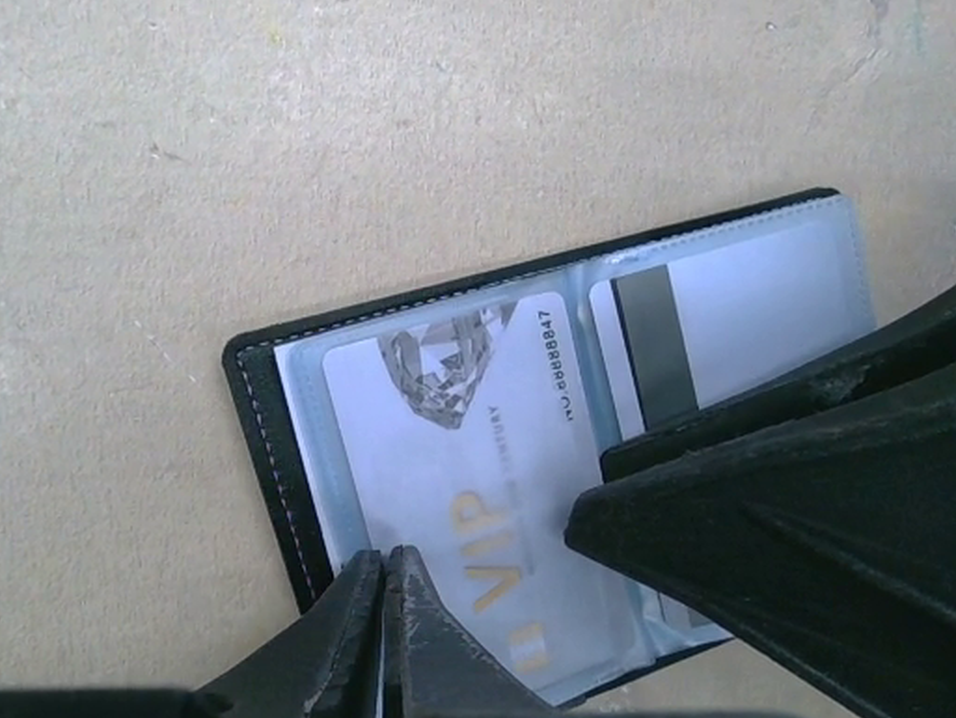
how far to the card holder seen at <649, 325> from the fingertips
8.0 centimetres
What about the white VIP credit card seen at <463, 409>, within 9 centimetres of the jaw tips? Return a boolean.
true
